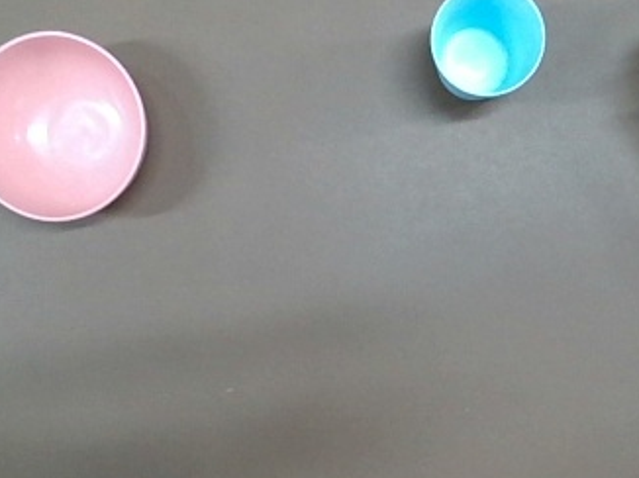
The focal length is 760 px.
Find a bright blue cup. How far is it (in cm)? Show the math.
Position in the image: (489, 34)
Edges: (432, 40), (543, 40)
Size in pixels = 543 - 432 = 111 px
True size ≈ 7.9 cm
Depth = focal length × true size / size in pixels = 760 × 7.9 / 111 = 54.1 cm
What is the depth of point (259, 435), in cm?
60.7
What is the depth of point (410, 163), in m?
0.59
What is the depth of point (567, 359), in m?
0.60
